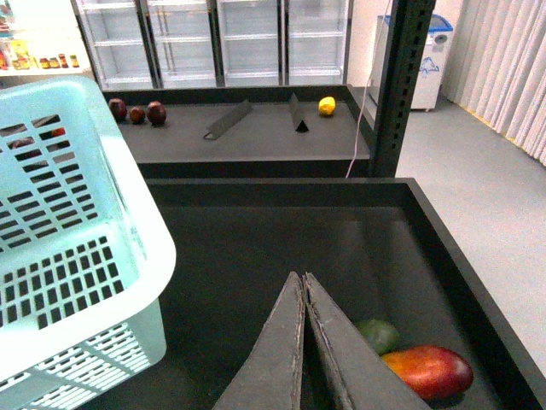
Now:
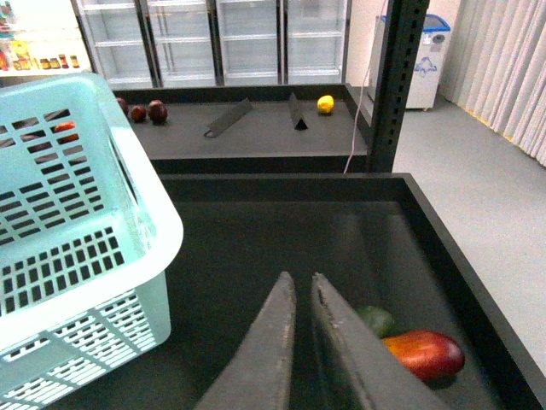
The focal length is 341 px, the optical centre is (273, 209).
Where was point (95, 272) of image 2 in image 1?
[88, 285]
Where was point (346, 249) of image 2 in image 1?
[349, 257]
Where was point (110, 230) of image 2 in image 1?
[104, 239]
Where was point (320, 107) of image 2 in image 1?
[321, 108]
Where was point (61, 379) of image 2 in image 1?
[48, 407]
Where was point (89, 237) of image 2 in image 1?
[82, 247]
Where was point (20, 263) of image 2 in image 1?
[10, 275]
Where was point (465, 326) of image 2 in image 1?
[472, 340]
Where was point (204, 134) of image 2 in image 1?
[203, 136]
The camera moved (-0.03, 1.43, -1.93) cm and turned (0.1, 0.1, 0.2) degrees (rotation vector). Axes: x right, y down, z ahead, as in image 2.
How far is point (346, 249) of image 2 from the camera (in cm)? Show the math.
In image 1: (349, 257)
Lens distortion: small
Corrected for the turn = (349, 257) rotated by (-0.1, -0.1, -0.2) degrees = (349, 257)
Shift in y = 257 − 249 = 8 px, too small to triangulate
Estimated depth ≈ 71.7 cm
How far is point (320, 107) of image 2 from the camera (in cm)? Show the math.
In image 1: (321, 108)
Lens distortion: small
Corrected for the turn = (321, 108) rotated by (-0.1, -0.1, -0.2) degrees = (320, 109)
Shift in y = 109 − 107 = 2 px, too small to triangulate
Estimated depth ≈ 137.4 cm
